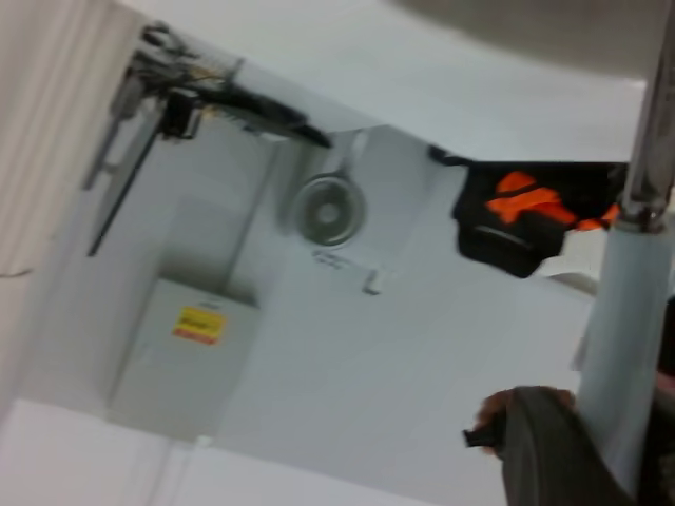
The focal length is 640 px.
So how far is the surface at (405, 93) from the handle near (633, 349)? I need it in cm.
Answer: 44 cm
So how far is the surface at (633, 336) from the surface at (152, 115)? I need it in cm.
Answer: 148 cm
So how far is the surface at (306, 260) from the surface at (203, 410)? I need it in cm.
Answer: 71 cm
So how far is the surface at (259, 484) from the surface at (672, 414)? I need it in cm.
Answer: 268 cm
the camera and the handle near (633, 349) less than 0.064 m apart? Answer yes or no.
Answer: No
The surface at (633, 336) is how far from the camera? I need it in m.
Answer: 0.12 m
